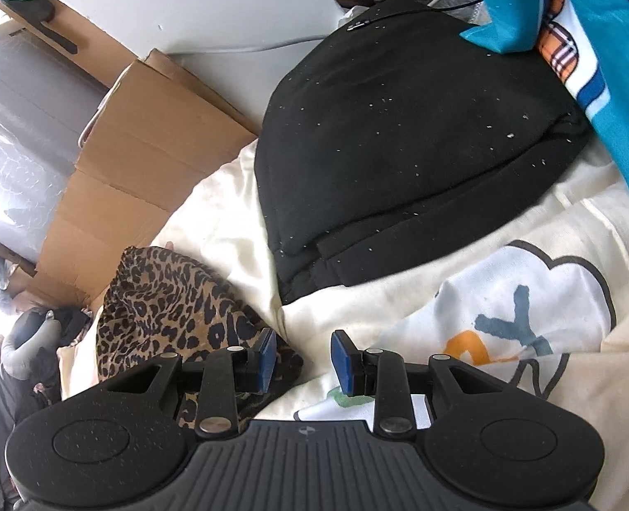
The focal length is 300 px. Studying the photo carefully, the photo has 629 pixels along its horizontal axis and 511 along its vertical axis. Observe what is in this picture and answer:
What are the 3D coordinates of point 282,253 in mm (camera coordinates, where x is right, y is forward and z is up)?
(-23, 220, 2)

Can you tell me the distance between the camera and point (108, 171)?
39.7 cm

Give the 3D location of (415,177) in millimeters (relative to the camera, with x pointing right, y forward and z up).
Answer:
(57, 164, 44)

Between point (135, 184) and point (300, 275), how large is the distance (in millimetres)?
387

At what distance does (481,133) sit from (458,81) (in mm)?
54

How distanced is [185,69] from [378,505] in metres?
0.429

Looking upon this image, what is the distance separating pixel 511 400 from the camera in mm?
56

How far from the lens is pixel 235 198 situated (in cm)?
33.6

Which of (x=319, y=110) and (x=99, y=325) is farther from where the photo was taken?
(x=99, y=325)

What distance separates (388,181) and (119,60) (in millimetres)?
730

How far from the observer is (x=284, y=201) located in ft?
0.750

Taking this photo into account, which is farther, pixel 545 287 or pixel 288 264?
pixel 288 264

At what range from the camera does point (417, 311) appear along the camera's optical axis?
158 millimetres

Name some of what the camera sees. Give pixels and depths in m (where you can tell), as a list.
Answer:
- folded black garment (410, 149): 0.174 m
- teal printed cloth (608, 87)

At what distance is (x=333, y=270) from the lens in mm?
191

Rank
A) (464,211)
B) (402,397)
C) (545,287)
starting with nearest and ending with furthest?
(402,397)
(545,287)
(464,211)

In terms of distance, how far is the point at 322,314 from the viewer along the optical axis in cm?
19.2

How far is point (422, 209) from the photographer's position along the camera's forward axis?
0.525 feet
